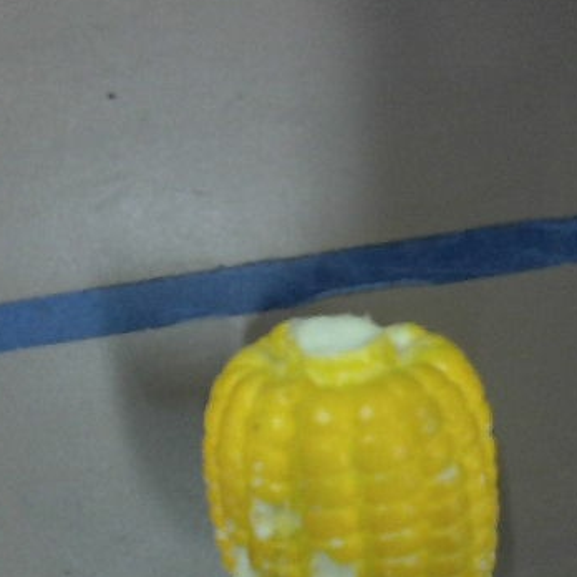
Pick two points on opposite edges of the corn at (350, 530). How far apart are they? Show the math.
Real size ~ 4.3 cm
Edge pixels: (216, 530), (494, 530)
Size in the image = 494 - 216 = 278 px
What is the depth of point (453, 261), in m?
0.147
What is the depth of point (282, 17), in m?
0.133
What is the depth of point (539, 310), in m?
0.151
